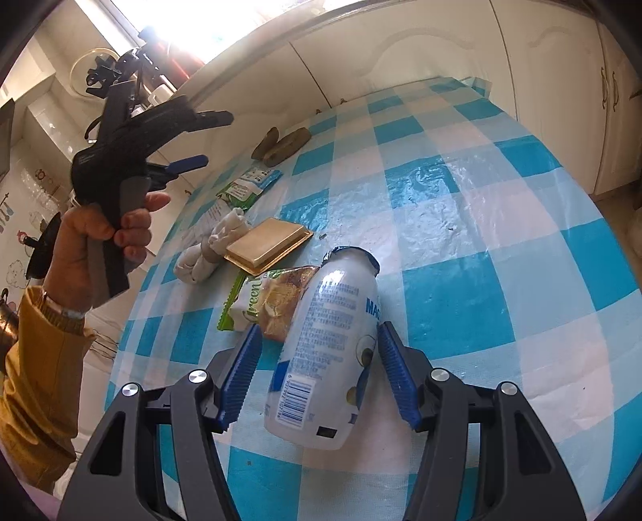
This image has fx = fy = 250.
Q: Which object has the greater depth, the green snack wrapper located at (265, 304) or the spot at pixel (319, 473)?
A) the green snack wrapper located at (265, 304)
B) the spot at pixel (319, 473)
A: A
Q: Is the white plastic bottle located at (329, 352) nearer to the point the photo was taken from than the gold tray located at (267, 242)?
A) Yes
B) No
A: A
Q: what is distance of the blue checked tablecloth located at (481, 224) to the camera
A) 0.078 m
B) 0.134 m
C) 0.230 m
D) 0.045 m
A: B
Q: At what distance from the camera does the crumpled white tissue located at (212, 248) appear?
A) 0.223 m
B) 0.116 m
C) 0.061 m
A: A
